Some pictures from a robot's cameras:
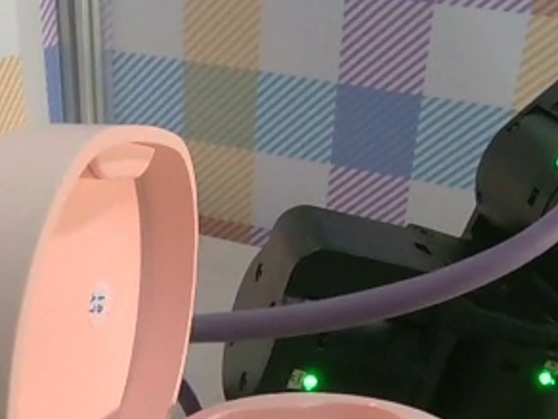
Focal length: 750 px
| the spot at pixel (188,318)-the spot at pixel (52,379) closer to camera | the spot at pixel (52,379) |
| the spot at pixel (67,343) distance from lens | 8 cm |
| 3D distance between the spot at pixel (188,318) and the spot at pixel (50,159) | 4 cm |
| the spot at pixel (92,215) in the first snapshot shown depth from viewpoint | 9 cm |
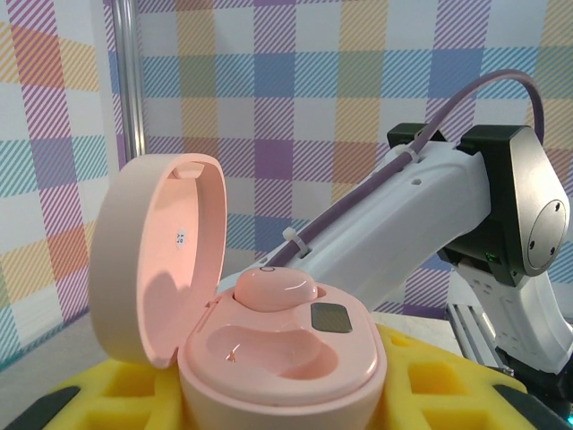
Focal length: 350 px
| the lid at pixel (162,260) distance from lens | 8 cm |
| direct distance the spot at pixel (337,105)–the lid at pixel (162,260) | 70 cm |
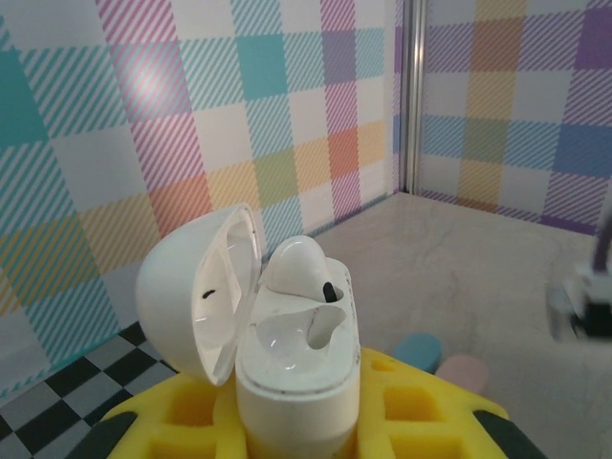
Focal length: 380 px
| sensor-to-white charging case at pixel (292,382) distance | 5 cm |
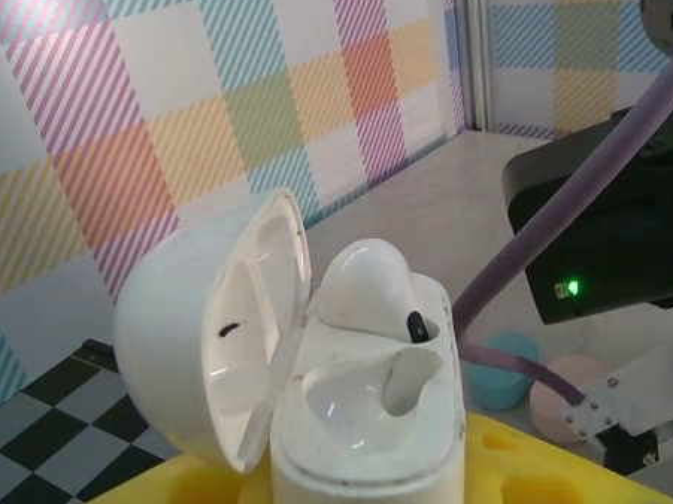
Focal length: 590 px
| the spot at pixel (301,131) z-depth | 67 cm |
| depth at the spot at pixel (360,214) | 67 cm |
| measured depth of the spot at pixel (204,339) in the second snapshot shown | 7 cm |
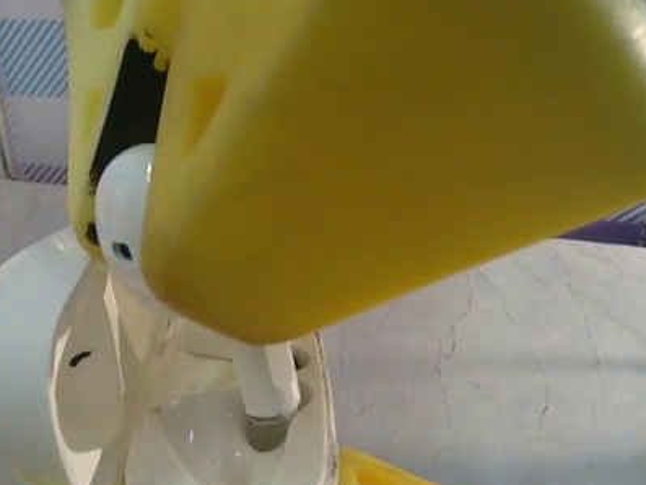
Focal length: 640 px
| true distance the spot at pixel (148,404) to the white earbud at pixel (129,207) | 2 cm |
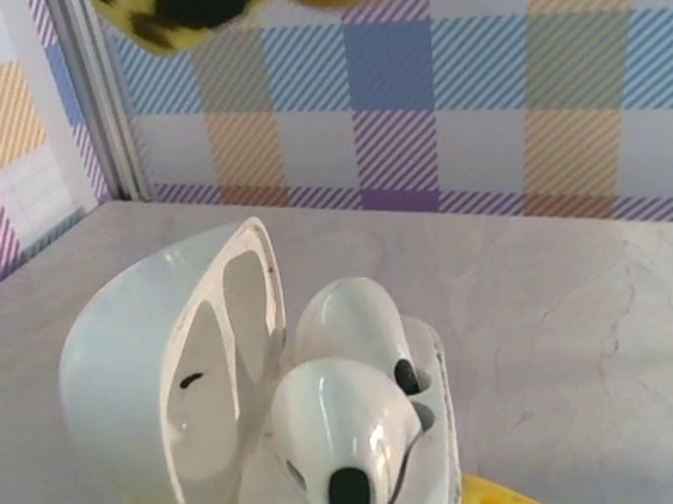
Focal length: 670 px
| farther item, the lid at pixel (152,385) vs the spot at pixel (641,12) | the spot at pixel (641,12) |
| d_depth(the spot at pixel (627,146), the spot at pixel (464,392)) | 21 cm |
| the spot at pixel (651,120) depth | 61 cm |
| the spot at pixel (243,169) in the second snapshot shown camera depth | 81 cm |
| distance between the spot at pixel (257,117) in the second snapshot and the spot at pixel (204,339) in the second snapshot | 74 cm |
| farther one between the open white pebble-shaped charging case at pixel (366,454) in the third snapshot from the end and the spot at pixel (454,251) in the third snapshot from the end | the spot at pixel (454,251) in the third snapshot from the end |
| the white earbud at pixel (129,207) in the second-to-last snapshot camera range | 5 cm |
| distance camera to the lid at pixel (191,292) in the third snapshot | 5 cm |
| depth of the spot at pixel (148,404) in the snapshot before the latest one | 6 cm |
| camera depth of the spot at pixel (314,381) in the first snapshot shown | 22 cm |
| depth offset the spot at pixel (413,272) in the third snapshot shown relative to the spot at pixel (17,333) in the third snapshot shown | 13 cm |
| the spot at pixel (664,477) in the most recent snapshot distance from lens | 34 cm |
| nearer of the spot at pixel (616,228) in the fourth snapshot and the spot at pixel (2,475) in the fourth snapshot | the spot at pixel (616,228) in the fourth snapshot |
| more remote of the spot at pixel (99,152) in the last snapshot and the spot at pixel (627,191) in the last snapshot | the spot at pixel (99,152) in the last snapshot |
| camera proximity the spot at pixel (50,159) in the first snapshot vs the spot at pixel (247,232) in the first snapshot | the spot at pixel (50,159) in the first snapshot |
